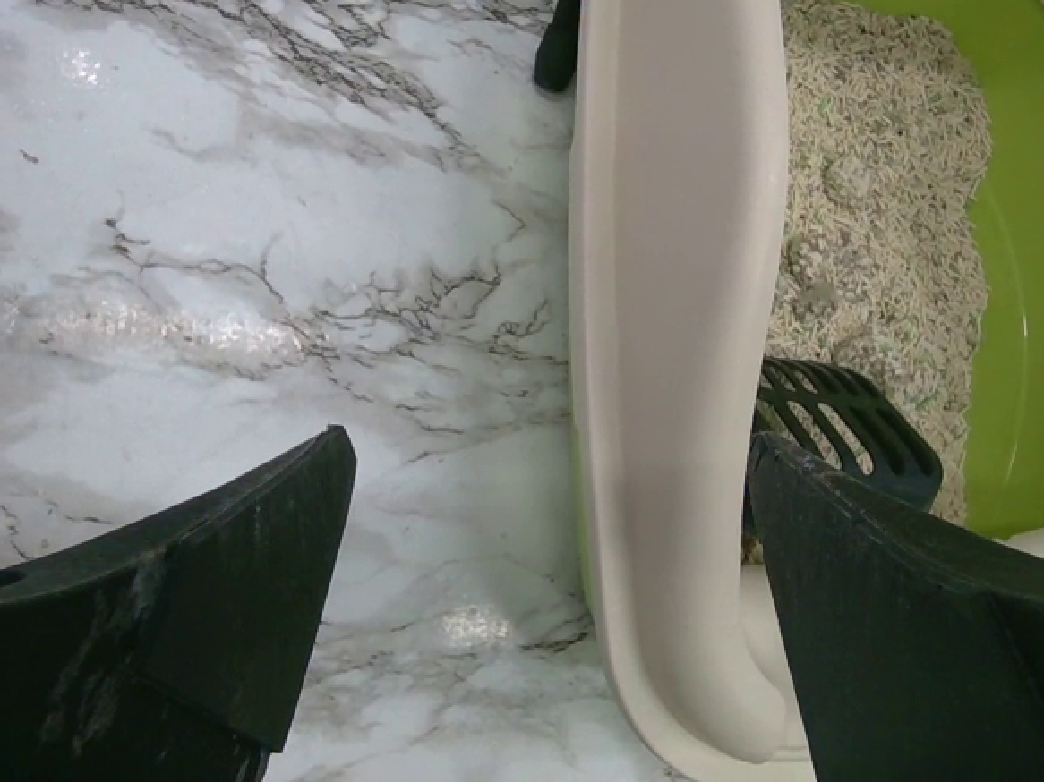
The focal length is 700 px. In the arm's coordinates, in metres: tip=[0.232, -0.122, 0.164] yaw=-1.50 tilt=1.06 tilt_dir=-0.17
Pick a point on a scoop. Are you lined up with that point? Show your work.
Scoop: pixel (842, 433)
Going straight down, the gripper lands at: (417, 451)
Error right in the picture ≈ 0.154 m
Error up in the picture ≈ 0.006 m
Picture right, in the arm's axes = (cos(yaw), sin(yaw)) = (cos(-1.50), sin(-1.50)) = (0.071, -0.997)
Picture up, in the arm's axes = (-sin(yaw), cos(yaw)) = (0.997, 0.071)
Move = error right * picture right + error up * picture up = 0.154 * (0.071, -0.997) + 0.006 * (0.997, 0.071) = (0.017, -0.153) m
Goal = tip + move = (0.232, -0.122) + (0.017, -0.153) = (0.249, -0.275) m
Length of the move = sqrt(0.017^2 + (-0.153)^2) = 0.154 m
Lined up (within 0.02 m)? 0.154 >= 0.02, so no
